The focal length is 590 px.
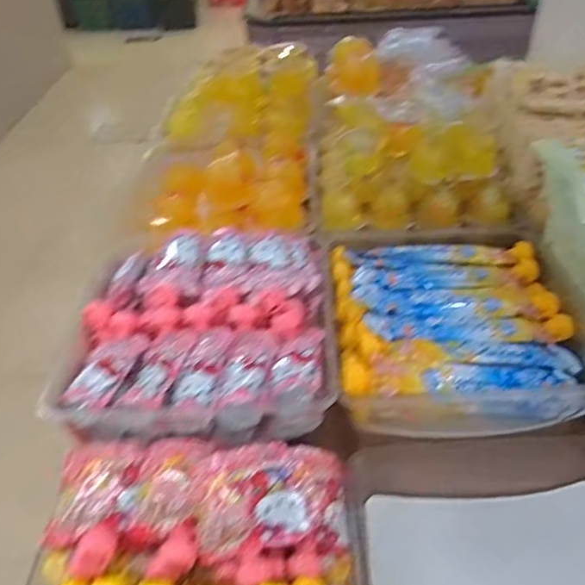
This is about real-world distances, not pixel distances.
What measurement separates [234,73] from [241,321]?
701mm

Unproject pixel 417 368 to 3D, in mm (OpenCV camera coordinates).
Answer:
(132, 80, 619)

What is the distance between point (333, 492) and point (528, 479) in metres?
0.25

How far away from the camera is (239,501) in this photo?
55.8cm

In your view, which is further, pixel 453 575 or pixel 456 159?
pixel 456 159

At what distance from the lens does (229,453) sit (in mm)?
580

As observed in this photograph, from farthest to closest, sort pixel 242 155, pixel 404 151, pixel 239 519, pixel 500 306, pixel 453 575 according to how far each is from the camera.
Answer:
1. pixel 242 155
2. pixel 404 151
3. pixel 500 306
4. pixel 453 575
5. pixel 239 519

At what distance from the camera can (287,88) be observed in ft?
3.79

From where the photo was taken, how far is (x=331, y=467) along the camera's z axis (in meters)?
0.61

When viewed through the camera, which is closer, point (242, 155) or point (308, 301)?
point (308, 301)

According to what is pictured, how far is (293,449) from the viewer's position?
59.8cm

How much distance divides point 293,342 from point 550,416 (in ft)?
0.95

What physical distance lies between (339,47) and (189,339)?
65.1 centimetres

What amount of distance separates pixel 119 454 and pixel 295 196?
1.481 ft

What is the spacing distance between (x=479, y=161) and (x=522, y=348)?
313mm

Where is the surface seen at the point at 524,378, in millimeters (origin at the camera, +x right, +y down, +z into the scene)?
(250, 93, 630)

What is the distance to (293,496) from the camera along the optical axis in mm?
563

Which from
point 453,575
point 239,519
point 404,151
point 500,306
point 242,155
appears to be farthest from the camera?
point 242,155

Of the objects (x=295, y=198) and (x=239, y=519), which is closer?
(x=239, y=519)

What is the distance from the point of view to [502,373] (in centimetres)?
63.4

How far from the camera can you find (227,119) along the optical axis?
3.812ft

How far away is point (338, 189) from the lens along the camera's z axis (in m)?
0.85

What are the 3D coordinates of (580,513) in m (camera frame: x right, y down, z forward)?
(0.313, 0.240, 0.638)
